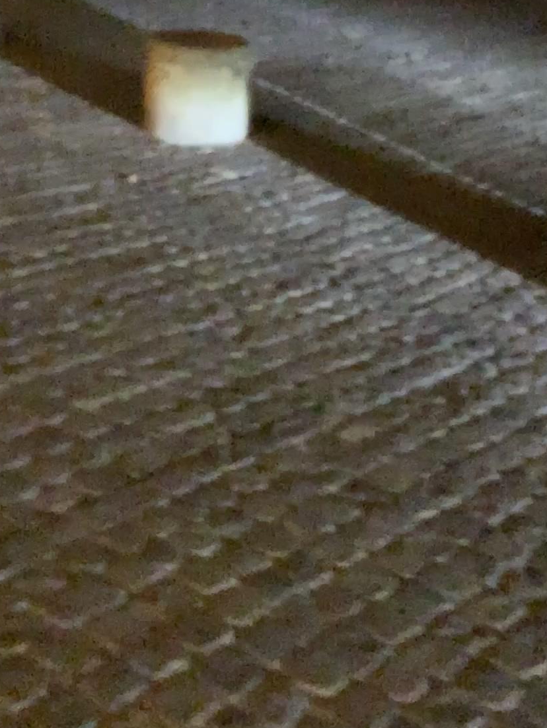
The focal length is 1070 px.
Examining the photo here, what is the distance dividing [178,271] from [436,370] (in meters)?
0.97

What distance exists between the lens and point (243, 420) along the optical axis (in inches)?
103

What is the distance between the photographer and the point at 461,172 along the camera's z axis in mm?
4603

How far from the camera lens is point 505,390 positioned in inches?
112

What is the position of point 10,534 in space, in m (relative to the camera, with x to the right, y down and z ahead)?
(-0.52, 0.34, 2.13)

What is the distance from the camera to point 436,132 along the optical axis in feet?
16.2

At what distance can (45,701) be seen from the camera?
1.75 metres

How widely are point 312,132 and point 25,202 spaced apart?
60.5 inches

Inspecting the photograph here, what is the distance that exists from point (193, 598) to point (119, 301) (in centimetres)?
138

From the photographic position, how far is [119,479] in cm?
233

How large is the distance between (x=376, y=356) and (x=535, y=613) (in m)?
1.09

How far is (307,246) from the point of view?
12.3 feet

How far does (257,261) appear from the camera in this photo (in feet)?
11.8

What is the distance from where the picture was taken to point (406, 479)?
242 centimetres

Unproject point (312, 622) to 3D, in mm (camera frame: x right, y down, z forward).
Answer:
(71, 471, 1963)

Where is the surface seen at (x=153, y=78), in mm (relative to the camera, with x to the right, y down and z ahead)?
(-542, -1295, 4777)
